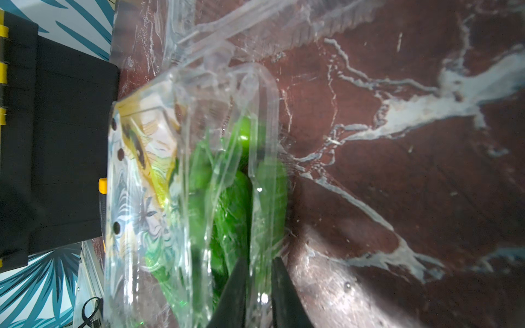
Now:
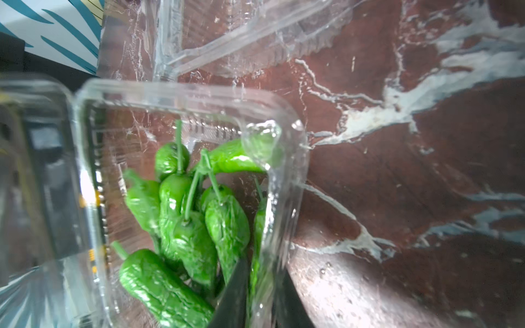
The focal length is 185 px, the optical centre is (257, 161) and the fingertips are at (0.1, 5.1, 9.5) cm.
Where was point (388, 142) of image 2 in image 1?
[443, 140]
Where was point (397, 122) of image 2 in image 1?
[456, 114]
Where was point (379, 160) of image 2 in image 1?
[429, 161]
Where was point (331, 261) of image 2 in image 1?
[359, 276]
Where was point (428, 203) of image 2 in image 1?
[496, 218]
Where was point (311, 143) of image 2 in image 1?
[341, 138]
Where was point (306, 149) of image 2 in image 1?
[334, 145]
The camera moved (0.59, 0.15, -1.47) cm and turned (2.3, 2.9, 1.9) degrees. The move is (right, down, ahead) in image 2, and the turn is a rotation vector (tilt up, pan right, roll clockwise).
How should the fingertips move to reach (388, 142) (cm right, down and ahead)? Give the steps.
Match in image 1: (443, 140)
Lens distortion: small
Corrected for the turn = (443, 140) rotated by (-2.3, -2.9, -1.9) degrees = (424, 143)
Parallax in x = 424 − 388 = 36 px
Pixels from centre = 424 − 257 = 167 px
Depth = (focal length × move right − pixels from centre × move ahead) / parallax = (185 × 0.59 − 167 × (-1.47)) / 36 = (109.15 − (-245.49)) / 36 = 354.64 / 36 = 9.9 cm
Right of the camera = (x − centre x) × depth / focal length = (388 − 257) × 9.9 / 185 = 7.0 cm
Down from the camera = (y − centre y) × depth / focal length = (142 − 161) × 9.9 / 185 = -1.0 cm
Offset = (right, down, depth) − fingertips = (7.0, -1.0, 9.9) − (0.1, 5.1, 9.5) = (6.9, -6.1, 0.4) cm
Between the fingers? no
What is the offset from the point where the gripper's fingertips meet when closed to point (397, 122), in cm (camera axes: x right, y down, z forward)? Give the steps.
Match in image 1: (456, 114)
Lens distortion: small
Corrected for the turn = (456, 114) rotated by (-2.3, -2.9, -1.9) degrees = (434, 118)
Parallax in x = 434 − 397 = 37 px
Pixels from centre = 434 − 257 = 177 px
Depth = (focal length × move right − pixels from centre × move ahead) / parallax = (185 × 0.59 − 177 × (-1.47)) / 37 = (109.15 − (-260.19)) / 37 = 369.34 / 37 = 10.0 cm
Right of the camera = (x − centre x) × depth / focal length = (397 − 257) × 10.0 / 185 = 7.6 cm
Down from the camera = (y − centre y) × depth / focal length = (122 − 161) × 10.0 / 185 = -2.1 cm
Offset = (right, down, depth) − fingertips = (7.6, -2.1, 10.0) − (0.1, 5.1, 9.5) = (7.5, -7.2, 0.5) cm
Between the fingers? no
